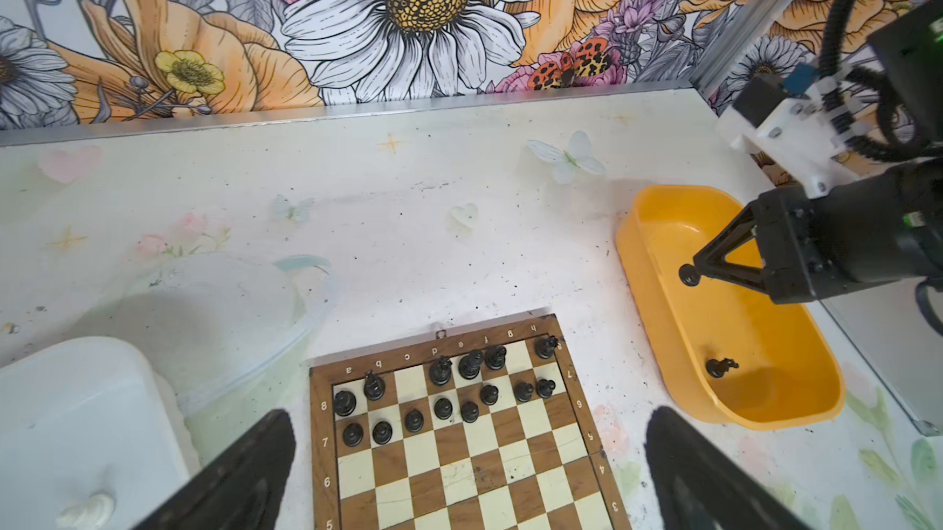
Taking x to grow rightward, would the offset dx = x_object - x_centre for the white plastic tray at <52, 361> be positive or negative?
negative

Does nudging the black chessmen already placed on its left side, as the camera sees it, move it farther or closer, relative to the white chessman?
farther

So that the arms' paths don't cross, which object should the left-hand arm in the image handle, the white chessman or the black chessmen already placed?
the white chessman

